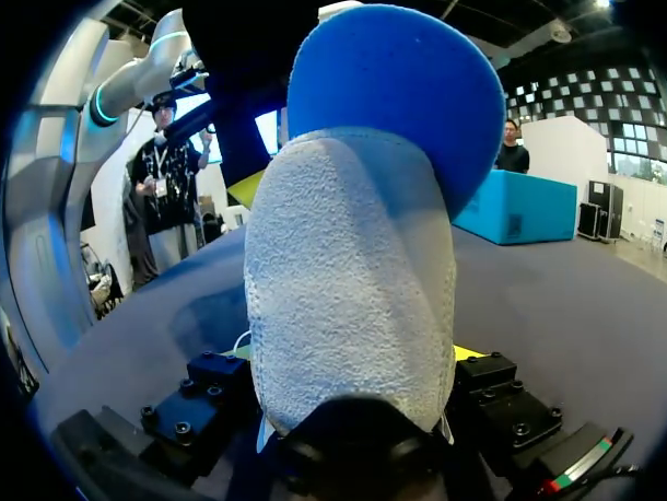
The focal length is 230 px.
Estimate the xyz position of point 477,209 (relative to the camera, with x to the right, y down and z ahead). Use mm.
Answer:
(302, -90, 413)

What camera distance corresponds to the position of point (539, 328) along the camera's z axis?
0.129 metres

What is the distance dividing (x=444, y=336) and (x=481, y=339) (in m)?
0.124

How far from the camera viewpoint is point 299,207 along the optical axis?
0.062 metres

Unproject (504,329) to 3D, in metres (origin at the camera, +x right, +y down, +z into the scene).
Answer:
(0.141, 0.066, 0.144)

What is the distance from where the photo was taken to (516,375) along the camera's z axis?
3.81 inches

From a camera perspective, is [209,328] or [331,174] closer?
[331,174]

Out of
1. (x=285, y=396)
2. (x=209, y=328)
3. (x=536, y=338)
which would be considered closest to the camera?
(x=285, y=396)

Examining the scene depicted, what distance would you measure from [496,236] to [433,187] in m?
0.402

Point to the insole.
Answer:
(404, 88)

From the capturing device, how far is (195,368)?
68 millimetres

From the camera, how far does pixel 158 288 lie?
11.20 inches

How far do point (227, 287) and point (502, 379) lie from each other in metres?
0.299

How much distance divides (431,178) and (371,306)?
0.040 meters

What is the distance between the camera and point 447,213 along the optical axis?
0.071 m

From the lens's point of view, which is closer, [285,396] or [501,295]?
[285,396]

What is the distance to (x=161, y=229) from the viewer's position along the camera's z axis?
112.6 centimetres

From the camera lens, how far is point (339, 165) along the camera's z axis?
0.062 m
